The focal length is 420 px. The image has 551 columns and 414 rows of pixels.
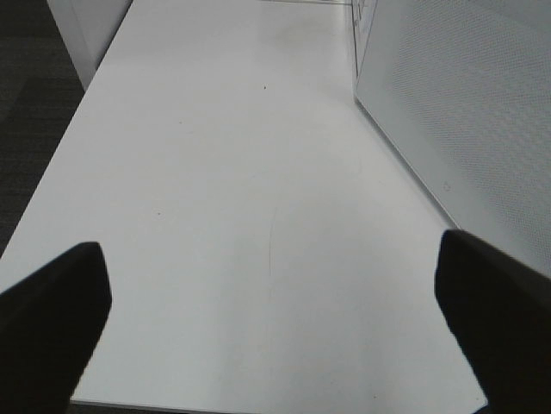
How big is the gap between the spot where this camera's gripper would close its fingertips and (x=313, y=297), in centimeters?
27.0

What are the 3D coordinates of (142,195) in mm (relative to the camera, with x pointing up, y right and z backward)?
(-8, -138, -448)

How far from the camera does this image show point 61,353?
98 millimetres

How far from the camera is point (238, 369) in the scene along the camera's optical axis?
1.121 ft

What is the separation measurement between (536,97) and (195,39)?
1.560 feet

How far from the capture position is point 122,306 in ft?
1.22

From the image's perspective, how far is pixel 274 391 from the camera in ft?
1.09

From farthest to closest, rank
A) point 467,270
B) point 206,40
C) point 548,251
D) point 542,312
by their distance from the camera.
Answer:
point 206,40, point 548,251, point 467,270, point 542,312

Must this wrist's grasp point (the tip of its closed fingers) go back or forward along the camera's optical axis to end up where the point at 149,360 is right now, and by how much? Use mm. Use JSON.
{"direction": "forward", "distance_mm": 225}

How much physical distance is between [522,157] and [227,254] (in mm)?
260

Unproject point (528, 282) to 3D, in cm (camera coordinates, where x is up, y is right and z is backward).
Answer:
(-2.0, 5.3, -9.0)

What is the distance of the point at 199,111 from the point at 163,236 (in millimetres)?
184

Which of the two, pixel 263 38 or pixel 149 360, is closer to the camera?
pixel 149 360

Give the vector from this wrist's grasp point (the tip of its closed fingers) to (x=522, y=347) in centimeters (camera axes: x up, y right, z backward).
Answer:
(0.0, 5.0, 3.4)

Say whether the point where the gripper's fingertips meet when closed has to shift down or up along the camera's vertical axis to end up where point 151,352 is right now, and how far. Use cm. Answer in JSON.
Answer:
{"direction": "down", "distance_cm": 10.2}

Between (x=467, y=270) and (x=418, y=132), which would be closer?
(x=467, y=270)

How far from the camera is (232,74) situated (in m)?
0.58

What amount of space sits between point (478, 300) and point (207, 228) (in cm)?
34.2

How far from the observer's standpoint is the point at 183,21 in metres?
0.66

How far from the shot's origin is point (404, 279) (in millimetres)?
393

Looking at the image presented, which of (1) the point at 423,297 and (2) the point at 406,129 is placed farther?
(2) the point at 406,129

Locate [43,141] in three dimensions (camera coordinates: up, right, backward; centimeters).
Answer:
(16.3, -81.3, -151.2)

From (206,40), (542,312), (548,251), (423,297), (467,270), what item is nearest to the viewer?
(542,312)

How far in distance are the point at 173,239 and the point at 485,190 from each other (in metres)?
0.29

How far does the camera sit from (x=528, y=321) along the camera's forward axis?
0.277 feet

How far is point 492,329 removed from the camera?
98 mm

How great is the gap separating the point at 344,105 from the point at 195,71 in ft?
0.69
